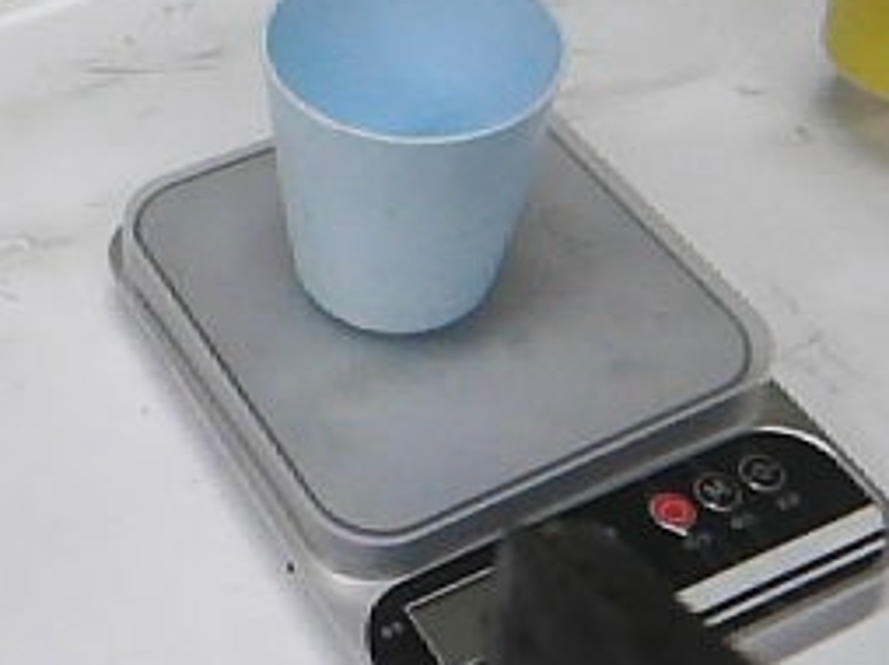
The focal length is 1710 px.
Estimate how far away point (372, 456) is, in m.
0.43
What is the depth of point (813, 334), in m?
0.51
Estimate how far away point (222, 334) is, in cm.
46.5
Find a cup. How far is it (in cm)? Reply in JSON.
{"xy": [411, 61], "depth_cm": 46.1}
